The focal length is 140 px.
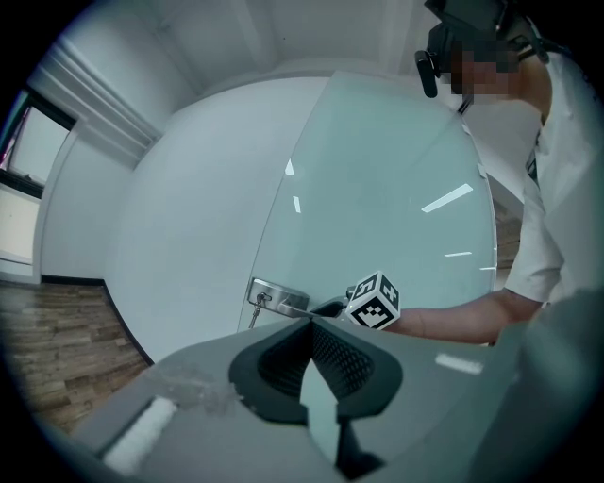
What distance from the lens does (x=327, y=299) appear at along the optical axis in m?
0.373

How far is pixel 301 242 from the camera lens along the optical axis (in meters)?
0.401

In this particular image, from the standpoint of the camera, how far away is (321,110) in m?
0.481

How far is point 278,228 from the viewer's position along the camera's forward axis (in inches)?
16.21

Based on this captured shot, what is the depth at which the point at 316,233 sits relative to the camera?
0.402 m

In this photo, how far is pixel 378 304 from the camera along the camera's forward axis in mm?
188

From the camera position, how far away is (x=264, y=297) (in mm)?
362

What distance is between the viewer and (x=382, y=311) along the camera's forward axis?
18.8 centimetres

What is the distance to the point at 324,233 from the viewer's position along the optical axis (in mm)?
401
